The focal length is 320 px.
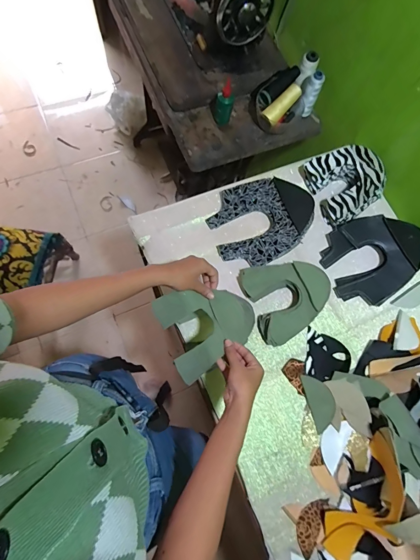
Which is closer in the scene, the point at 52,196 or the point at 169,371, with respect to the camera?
the point at 169,371

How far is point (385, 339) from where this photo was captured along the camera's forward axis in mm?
682

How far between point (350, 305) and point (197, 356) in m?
0.382

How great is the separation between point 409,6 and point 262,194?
0.429 meters

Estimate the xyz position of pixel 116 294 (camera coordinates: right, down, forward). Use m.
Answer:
(-0.138, 0.021, 0.473)

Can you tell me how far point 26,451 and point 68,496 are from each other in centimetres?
4.5

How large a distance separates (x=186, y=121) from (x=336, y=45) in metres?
0.407

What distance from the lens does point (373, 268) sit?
28.98 inches

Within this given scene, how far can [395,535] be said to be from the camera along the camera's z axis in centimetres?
53.5

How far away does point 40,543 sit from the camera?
0.206 m

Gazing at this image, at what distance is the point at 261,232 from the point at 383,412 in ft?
1.455

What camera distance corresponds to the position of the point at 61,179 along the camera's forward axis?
1.538 metres

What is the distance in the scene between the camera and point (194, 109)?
82.3 centimetres

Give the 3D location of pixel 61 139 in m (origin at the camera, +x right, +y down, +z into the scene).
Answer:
(-0.758, -0.716, 1.623)

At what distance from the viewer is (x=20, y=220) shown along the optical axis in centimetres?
143.3

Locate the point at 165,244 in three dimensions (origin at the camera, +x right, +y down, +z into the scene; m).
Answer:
(-0.103, -0.083, 0.731)

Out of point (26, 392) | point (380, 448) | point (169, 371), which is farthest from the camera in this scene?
point (169, 371)

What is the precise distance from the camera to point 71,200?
1503 mm

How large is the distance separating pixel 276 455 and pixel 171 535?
0.293 meters

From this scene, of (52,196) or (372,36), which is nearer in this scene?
(372,36)

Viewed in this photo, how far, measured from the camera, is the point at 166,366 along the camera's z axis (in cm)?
135.0

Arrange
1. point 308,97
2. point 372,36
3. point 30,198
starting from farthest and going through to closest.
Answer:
point 30,198, point 308,97, point 372,36
